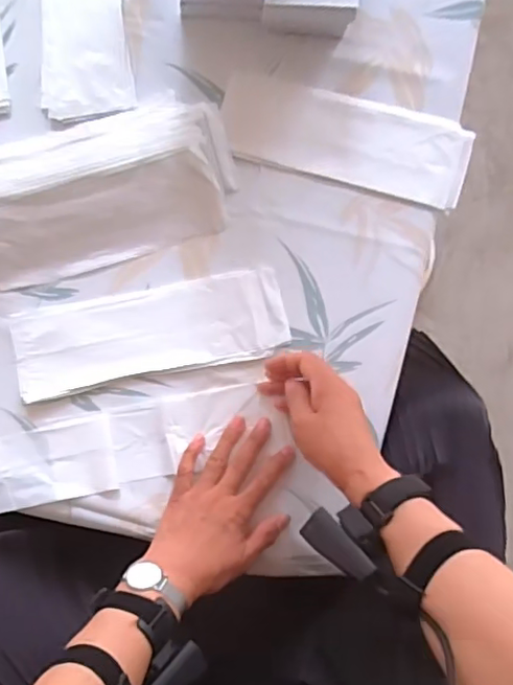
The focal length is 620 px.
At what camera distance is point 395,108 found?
27.76 inches

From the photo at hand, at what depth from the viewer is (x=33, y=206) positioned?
63.6 cm

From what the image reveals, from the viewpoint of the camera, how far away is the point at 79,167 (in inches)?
25.24

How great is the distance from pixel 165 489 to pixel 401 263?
330 millimetres

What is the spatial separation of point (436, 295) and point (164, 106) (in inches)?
25.52

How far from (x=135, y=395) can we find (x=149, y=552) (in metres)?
0.17

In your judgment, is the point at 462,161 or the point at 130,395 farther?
the point at 462,161

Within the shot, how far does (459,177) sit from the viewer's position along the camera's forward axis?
27.48 inches

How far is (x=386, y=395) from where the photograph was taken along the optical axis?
651 mm

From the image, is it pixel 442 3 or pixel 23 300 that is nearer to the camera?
pixel 23 300

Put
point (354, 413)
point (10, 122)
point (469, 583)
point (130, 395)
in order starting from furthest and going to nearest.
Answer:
point (10, 122), point (130, 395), point (354, 413), point (469, 583)

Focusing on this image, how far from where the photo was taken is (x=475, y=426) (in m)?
0.62

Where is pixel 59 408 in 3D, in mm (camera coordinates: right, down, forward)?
(-206, 69, 619)

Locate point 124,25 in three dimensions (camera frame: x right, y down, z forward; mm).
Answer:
(-146, -332, 718)

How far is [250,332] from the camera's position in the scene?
645 millimetres

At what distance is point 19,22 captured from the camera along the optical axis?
0.72 meters

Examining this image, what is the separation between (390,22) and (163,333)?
401mm

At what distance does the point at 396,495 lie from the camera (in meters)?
0.48

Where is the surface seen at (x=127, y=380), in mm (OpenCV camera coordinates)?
(-133, 40, 628)

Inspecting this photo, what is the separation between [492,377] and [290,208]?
2.110 feet

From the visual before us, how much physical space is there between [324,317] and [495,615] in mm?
339

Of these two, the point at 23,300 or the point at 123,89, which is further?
the point at 123,89

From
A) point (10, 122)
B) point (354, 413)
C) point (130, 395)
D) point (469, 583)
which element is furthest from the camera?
point (10, 122)
